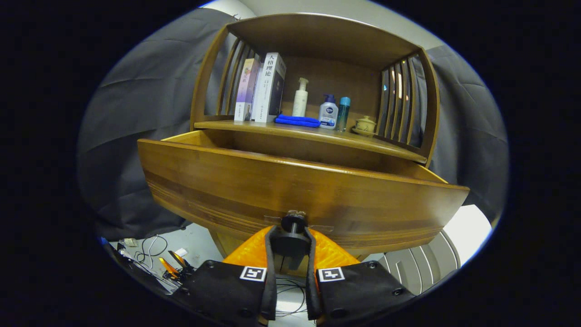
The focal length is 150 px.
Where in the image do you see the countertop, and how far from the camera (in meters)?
[313, 132], 0.271 meters

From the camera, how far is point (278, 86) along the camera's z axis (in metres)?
0.418

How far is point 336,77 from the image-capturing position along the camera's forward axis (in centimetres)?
48.1

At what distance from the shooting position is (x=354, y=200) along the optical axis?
0.440 ft

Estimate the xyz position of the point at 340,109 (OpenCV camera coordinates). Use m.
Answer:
(0.161, -0.236, 0.457)

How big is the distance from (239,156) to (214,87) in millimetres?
884

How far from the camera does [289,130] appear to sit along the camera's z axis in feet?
0.876

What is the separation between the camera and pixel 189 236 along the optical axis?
0.652m

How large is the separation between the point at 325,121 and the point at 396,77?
34.9 centimetres

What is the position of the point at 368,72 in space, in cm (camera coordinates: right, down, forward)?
(32.6, -48.2, 44.3)

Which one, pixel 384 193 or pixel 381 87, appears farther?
pixel 381 87

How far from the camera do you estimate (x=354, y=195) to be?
5.19 inches

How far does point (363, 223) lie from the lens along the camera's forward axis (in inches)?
5.69

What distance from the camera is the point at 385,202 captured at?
13.3cm

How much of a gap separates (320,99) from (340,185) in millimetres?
526

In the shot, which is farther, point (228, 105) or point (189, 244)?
point (189, 244)

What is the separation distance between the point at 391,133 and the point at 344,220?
43.0 cm

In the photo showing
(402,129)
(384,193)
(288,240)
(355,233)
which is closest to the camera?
(288,240)
